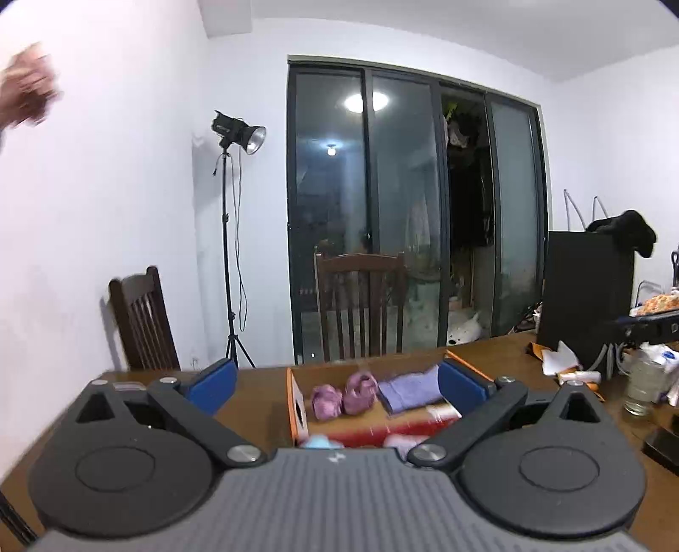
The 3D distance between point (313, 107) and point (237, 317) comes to 154 centimeters.
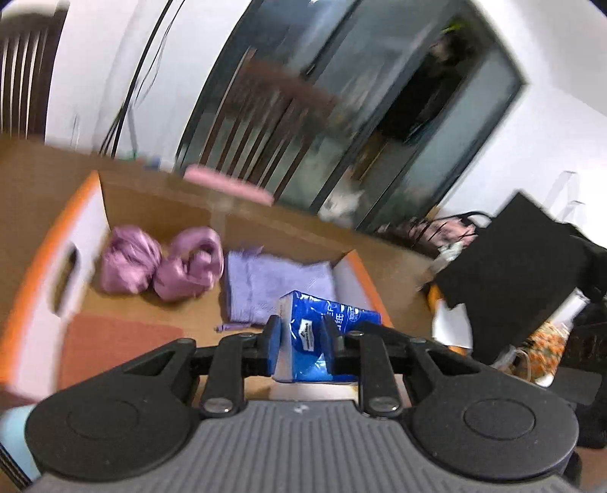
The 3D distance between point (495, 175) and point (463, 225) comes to 97 centimeters.
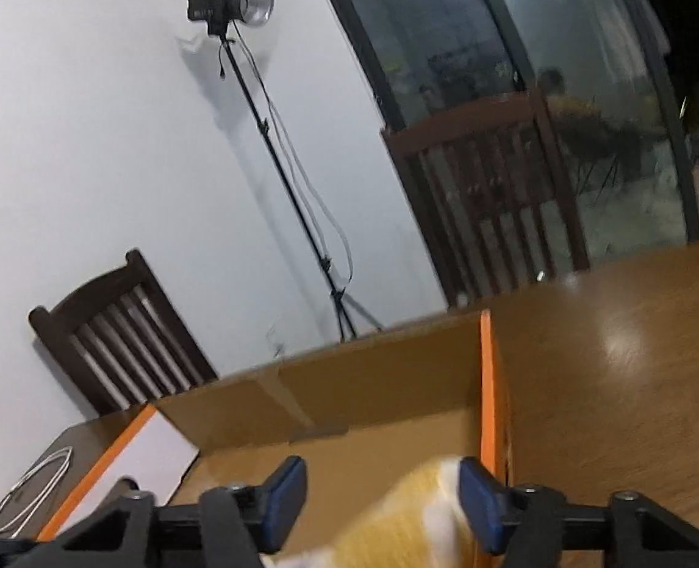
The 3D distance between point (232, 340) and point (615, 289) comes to 122 centimeters.
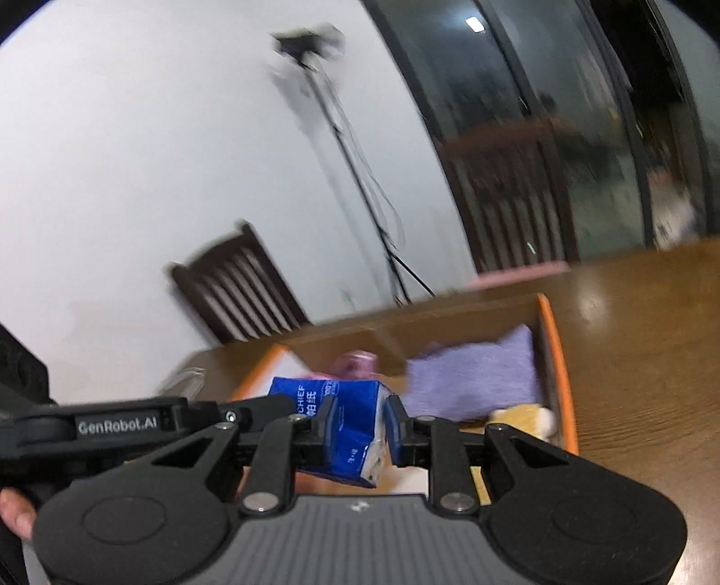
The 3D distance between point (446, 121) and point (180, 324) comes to 159 centimeters.
